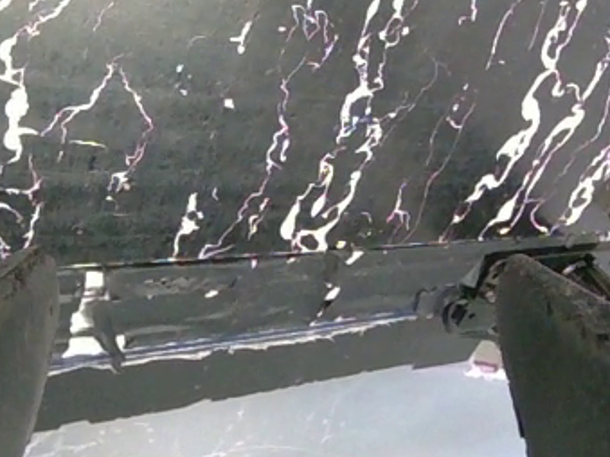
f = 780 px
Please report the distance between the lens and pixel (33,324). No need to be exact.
~13 cm
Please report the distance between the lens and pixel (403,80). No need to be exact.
~41 cm
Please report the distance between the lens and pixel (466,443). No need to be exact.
~78 cm
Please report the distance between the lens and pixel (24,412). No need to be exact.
~13 cm
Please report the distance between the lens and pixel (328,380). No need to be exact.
~57 cm
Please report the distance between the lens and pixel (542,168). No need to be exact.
~53 cm
